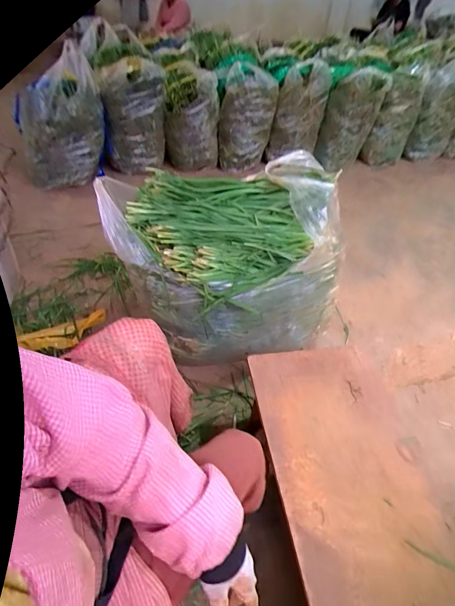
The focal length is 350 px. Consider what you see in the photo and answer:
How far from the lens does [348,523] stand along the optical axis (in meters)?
0.563

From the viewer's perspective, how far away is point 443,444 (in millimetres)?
929

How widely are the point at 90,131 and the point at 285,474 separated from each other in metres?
1.662

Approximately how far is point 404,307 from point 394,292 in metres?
0.079

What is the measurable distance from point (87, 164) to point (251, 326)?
1315 mm

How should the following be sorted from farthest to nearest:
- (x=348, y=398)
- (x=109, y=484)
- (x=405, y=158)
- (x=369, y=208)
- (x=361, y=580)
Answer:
1. (x=405, y=158)
2. (x=369, y=208)
3. (x=348, y=398)
4. (x=361, y=580)
5. (x=109, y=484)

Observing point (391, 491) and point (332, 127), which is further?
point (332, 127)

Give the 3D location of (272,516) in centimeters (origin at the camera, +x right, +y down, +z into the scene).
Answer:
(10.8, 51.2, 84.8)

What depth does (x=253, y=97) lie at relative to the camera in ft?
5.587

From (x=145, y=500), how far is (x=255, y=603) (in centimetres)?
20.0

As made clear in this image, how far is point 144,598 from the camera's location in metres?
0.396

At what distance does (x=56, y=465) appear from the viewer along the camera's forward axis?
1.001ft

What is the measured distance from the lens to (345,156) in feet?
6.567

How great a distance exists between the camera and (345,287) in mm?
1303

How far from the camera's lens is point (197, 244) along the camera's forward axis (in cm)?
74.1

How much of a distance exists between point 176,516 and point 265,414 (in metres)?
0.320

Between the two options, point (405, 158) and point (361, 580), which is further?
point (405, 158)

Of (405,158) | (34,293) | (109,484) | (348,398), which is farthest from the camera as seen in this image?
(405,158)

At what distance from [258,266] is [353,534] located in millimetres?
512

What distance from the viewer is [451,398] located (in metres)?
1.053

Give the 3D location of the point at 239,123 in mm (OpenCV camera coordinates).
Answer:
(59, -889, 1752)

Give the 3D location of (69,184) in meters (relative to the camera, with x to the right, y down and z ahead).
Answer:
(-0.775, -0.584, 1.737)

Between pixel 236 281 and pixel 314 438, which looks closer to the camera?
pixel 314 438
